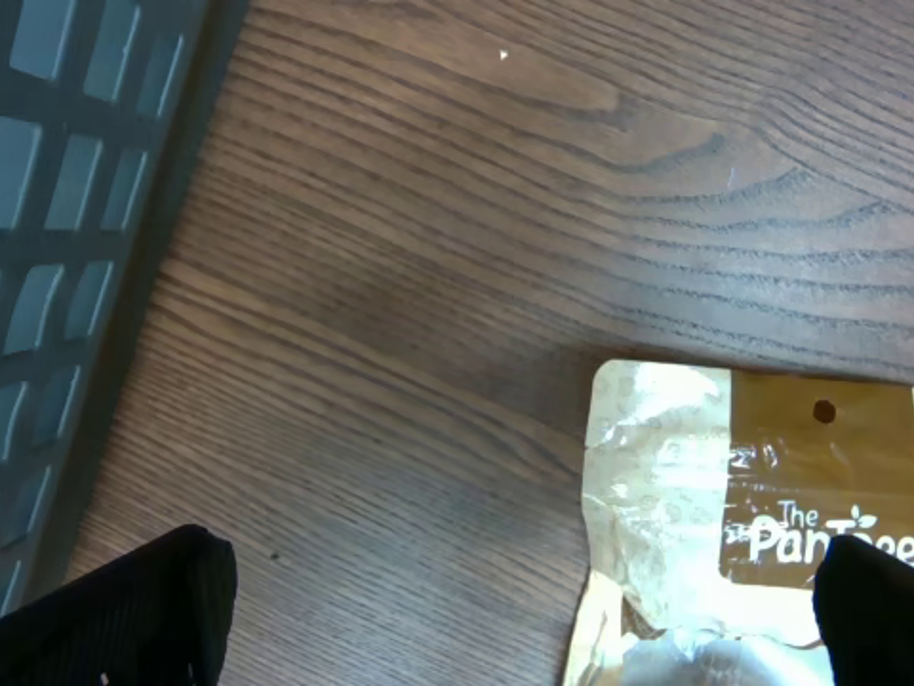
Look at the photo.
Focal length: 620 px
the snack bag near (749,465) from gripper fingertips: 12 cm.
